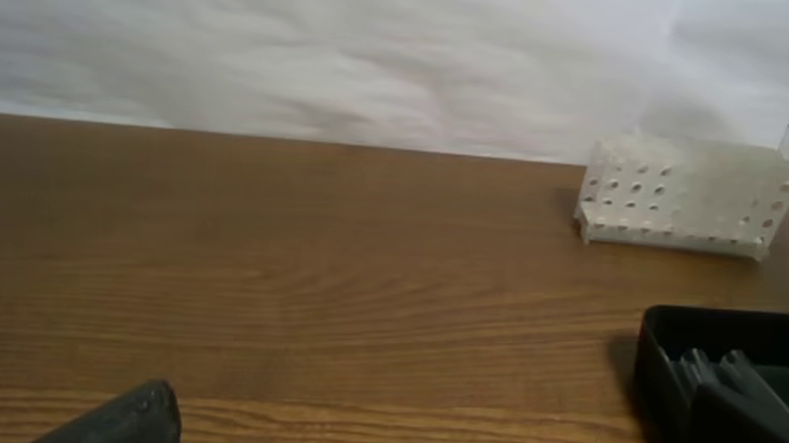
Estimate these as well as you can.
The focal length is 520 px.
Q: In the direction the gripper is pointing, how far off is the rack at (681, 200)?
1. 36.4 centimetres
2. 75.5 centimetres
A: 1.
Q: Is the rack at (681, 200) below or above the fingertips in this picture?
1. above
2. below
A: 1.
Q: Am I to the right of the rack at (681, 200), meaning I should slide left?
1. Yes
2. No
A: 2.
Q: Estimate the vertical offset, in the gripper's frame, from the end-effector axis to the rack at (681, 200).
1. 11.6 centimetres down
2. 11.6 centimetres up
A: 1.
